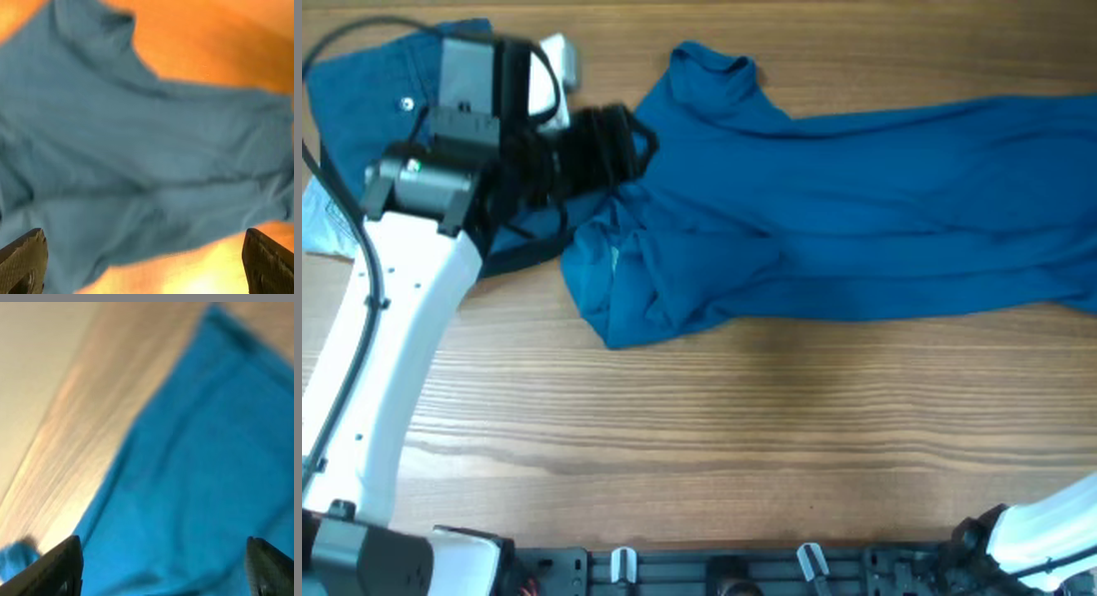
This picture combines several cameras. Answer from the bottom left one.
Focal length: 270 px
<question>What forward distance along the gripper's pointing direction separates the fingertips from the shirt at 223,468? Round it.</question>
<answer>18 cm or so.</answer>
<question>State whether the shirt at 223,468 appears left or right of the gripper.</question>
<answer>Looks like right.</answer>
